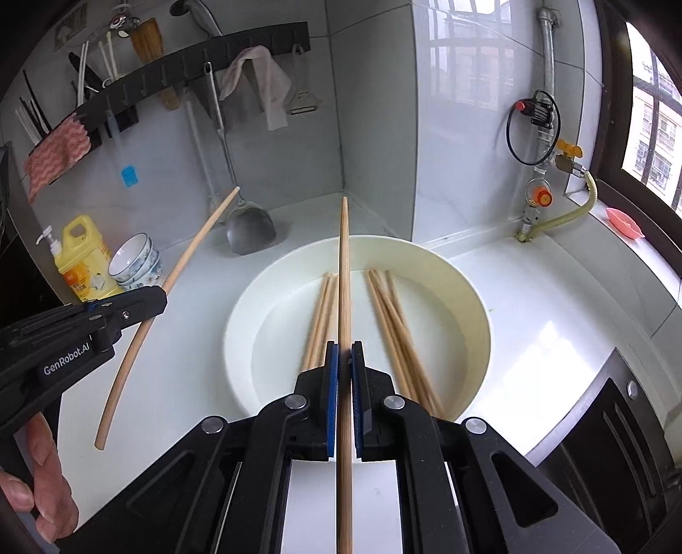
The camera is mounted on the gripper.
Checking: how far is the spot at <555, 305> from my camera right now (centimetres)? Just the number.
33.8
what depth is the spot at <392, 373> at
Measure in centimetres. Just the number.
27.7
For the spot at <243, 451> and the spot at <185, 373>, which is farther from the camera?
spot at <185, 373>
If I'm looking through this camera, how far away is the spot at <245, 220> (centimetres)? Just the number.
45.7
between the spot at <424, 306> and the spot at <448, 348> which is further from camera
spot at <424, 306>
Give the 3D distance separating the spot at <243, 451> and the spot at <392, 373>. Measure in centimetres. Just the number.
23.5
